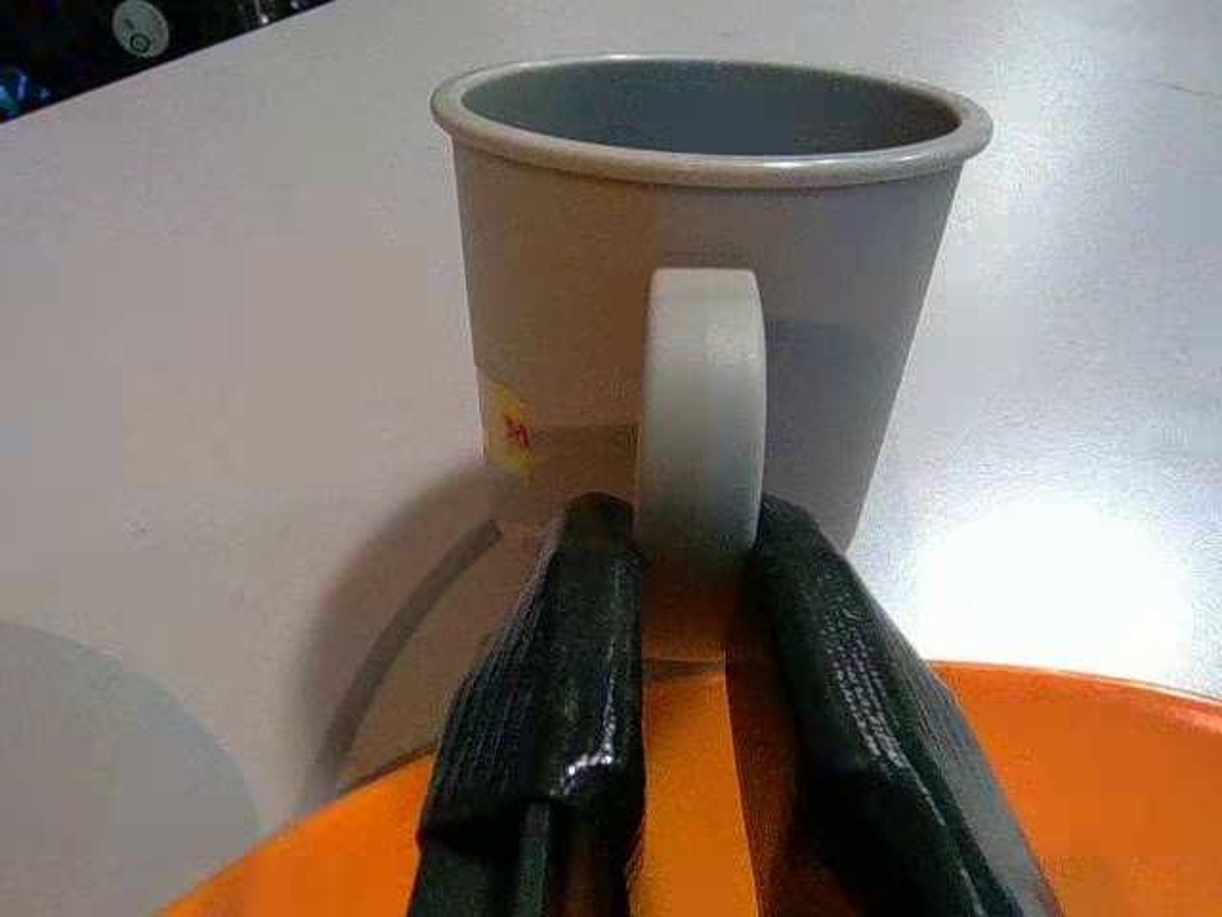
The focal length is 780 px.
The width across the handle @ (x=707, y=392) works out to 1.3cm.
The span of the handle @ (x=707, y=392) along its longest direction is 4.5cm.
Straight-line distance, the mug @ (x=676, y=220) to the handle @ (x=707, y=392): 2.7cm.
